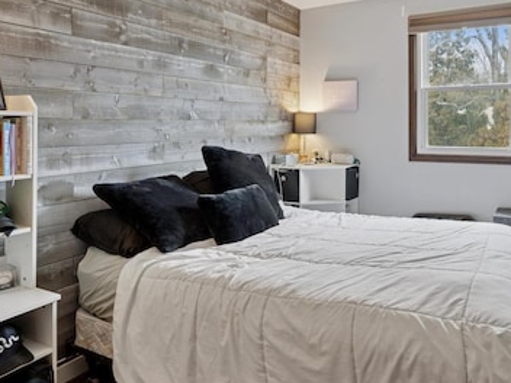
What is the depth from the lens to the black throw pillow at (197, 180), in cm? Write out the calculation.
Edge pixels: (181, 178), (216, 192)
Physical span parallel to the image plane ≈ 24.9 cm
Span in the image = √((216 - 181)² + (192 - 178)²) = 38 px
Focal length ≈ 450 px
Distance from the camera = focal length · physical span / span in the image = 450 · 24.9 / 38 = 294.9 cm
